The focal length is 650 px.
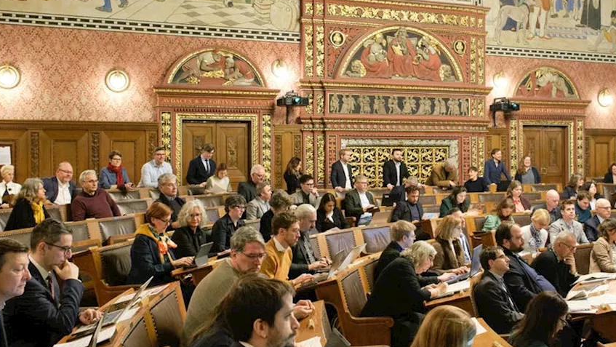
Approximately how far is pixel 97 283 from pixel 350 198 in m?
5.96

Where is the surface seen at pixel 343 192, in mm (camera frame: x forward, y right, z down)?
(11705, 646, 340)

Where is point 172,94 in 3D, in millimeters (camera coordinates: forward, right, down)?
(13217, -2723, -1588)

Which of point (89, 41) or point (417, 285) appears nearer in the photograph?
point (417, 285)

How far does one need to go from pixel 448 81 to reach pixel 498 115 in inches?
67.1

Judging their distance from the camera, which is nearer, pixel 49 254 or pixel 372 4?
pixel 49 254

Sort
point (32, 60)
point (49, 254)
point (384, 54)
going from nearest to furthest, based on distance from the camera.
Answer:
point (49, 254), point (32, 60), point (384, 54)

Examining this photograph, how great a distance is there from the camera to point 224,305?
2.68 metres

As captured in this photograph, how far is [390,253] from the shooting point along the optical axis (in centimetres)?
595

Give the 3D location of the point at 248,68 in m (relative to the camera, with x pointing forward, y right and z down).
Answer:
(13.80, -1.26, -2.22)

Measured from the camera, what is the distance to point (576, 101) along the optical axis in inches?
650

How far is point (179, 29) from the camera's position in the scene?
13.4m

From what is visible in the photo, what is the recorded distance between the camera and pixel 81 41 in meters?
12.8

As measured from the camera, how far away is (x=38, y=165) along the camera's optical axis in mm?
12485

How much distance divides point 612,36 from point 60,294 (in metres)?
16.7

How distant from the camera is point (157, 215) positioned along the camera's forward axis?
5885 millimetres

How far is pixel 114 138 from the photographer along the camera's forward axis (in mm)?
12929

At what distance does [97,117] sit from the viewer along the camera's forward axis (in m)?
12.9

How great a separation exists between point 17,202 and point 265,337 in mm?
5592

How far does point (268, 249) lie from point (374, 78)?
9.64 m

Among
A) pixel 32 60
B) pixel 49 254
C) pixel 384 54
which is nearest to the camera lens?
pixel 49 254

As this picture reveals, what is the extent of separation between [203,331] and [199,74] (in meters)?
10.9

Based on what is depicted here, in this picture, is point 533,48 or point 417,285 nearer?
point 417,285
